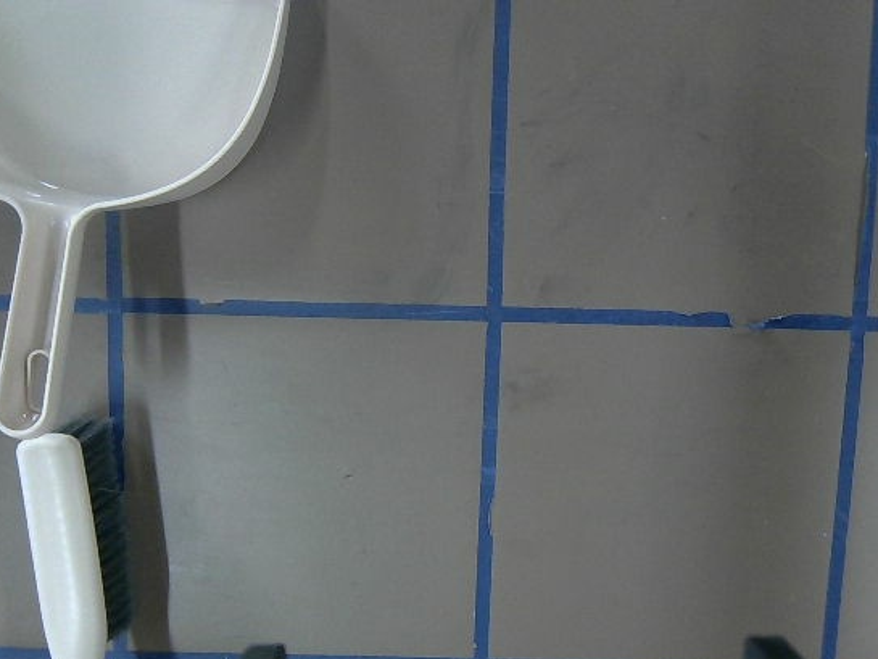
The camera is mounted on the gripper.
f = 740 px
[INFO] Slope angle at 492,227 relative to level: 0°
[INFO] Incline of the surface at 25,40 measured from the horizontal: 1°
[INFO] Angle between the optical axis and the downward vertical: 3°
